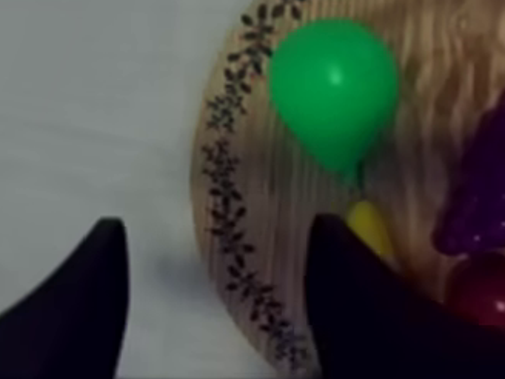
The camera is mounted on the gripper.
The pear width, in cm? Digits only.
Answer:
7.5
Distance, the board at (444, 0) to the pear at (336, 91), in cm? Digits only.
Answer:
9.9
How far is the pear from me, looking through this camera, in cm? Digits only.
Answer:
30.5
